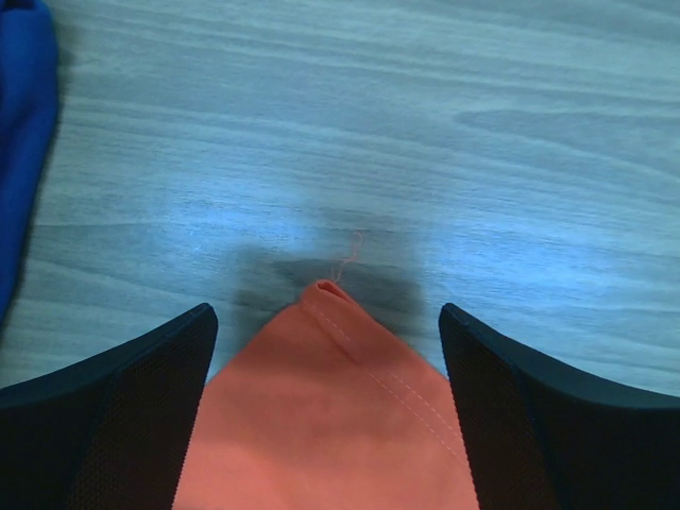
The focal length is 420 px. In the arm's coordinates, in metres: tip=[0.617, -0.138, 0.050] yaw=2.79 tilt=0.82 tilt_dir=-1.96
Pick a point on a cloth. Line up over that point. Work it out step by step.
Cloth: pixel (326, 417)
Going straight down, the gripper lands at: (325, 304)
Offset right in the picture ≈ 0.000 m
Offset up in the picture ≈ -0.048 m
Picture right, in the arm's axes = (cos(yaw), sin(yaw)) = (cos(2.79), sin(2.79)) = (-0.939, 0.344)
Picture up, in the arm's axes = (-sin(yaw), cos(yaw)) = (-0.344, -0.939)
Move = offset right · picture right + offset up · picture up = 0.000 · (-0.939, 0.344) + (-0.048) · (-0.344, -0.939) = (0.017, 0.045) m
Target = tip + move = (0.617, -0.138) + (0.017, 0.045) = (0.634, -0.093) m
Length of the move = √(0.017² + 0.045²) = 0.048 m
Lined up to begin with (within 0.02 m)? 0.048 ≥ 0.02, so no
